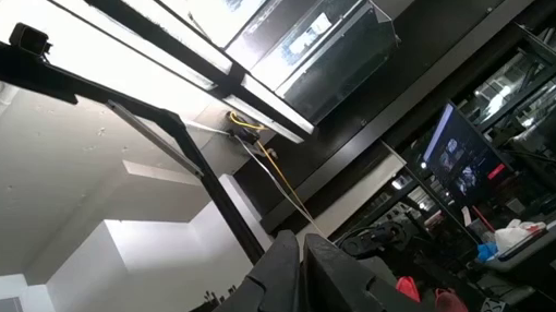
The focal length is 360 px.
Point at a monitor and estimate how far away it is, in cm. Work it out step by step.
Pixel: (467, 166)
Opposite edges: (436, 130), (488, 190)
Apparent size = sqrt((488 - 436)^2 + (190 - 130)^2) = 79 px
Actual size: about 30.8 cm
Distance from the camera = focal length * actual size / apparent size = 360 * 30.8 / 79 = 140.4 cm
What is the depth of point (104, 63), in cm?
231.4
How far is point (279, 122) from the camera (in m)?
2.477
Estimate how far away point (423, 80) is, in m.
3.329
